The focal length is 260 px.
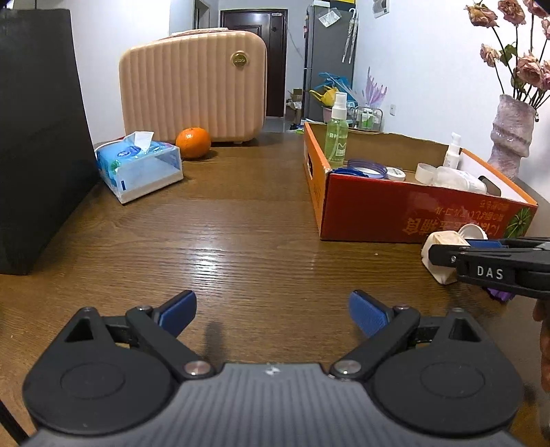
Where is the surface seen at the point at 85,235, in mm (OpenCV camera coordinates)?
(-218, 7, 240)

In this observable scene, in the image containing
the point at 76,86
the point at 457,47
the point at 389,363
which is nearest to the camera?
the point at 389,363

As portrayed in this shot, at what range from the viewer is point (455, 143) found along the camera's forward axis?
36.1 centimetres

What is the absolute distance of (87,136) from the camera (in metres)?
0.319

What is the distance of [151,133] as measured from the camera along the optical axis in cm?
30.0

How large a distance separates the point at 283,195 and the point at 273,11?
185.77 inches

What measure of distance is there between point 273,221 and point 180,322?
175 millimetres

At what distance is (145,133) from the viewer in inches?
12.09

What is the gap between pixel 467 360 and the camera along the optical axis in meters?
0.050

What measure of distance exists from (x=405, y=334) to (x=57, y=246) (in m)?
0.329

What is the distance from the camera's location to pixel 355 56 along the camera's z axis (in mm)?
2301

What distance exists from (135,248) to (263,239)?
129 mm

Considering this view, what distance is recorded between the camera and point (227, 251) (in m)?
0.232

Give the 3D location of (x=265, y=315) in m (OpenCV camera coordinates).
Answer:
(-0.006, 0.061, 0.176)

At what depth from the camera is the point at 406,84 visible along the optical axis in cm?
138.4

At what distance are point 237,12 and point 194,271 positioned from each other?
16.051 feet

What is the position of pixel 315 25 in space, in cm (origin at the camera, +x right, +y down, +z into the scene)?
(46.2, -226.9, 216.0)

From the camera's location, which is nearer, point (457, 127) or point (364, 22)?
point (457, 127)

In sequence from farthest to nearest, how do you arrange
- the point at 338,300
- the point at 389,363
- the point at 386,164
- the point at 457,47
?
1. the point at 457,47
2. the point at 386,164
3. the point at 338,300
4. the point at 389,363

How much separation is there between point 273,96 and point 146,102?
435.7 cm

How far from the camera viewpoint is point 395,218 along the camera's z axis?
0.228 m

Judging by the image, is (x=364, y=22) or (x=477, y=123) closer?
(x=477, y=123)

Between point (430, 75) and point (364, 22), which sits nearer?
point (430, 75)
